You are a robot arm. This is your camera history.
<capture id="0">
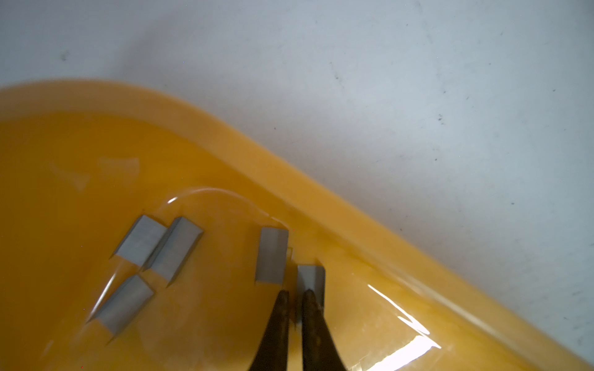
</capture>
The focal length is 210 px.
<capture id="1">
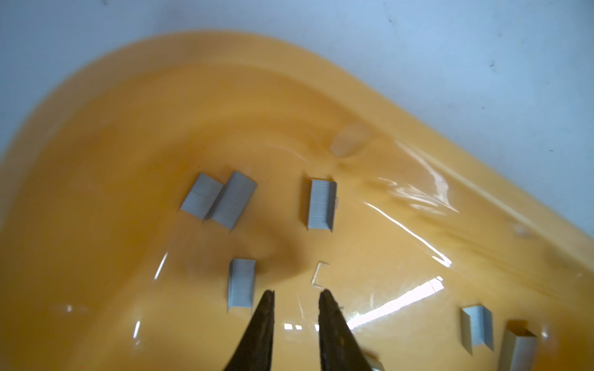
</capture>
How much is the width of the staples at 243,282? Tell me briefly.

I'd put it at 1.3 cm.

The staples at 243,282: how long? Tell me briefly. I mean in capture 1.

Looks like 2.5 cm.

